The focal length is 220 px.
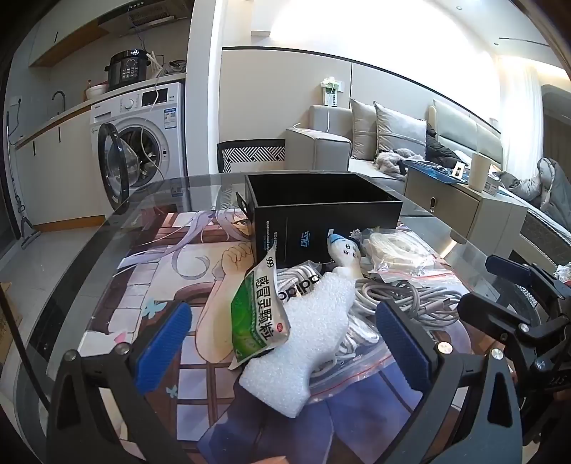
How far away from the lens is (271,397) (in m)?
0.089

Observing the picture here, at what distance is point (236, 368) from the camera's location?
0.136 meters

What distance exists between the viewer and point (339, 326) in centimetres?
11.6

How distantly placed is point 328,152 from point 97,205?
154.0cm

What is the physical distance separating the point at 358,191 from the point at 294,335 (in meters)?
0.268

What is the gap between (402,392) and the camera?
4.44 inches

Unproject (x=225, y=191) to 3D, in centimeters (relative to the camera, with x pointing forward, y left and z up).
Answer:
(46.7, 13.0, 10.2)

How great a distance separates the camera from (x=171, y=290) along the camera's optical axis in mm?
199

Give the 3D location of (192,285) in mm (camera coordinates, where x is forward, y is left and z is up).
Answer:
(209, 94, -50)

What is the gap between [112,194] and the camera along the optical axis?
0.921 m

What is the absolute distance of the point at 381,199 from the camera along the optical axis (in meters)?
0.272

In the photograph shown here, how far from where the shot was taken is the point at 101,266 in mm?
215

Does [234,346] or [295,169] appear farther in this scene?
[295,169]

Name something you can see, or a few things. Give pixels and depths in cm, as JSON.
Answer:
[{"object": "green medicine sachet", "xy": [258, 310], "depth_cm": 13.2}, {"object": "open black box", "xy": [323, 210], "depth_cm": 21.5}, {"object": "small plush doll", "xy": [344, 255], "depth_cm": 20.6}, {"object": "white foam sheet", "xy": [303, 342], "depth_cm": 11.1}]

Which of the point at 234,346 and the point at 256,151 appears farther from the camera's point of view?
the point at 256,151

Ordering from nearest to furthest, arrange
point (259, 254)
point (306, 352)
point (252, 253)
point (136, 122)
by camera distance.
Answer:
1. point (306, 352)
2. point (259, 254)
3. point (252, 253)
4. point (136, 122)

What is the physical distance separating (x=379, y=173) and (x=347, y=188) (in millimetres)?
943

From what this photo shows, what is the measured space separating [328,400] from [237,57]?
6.073 feet
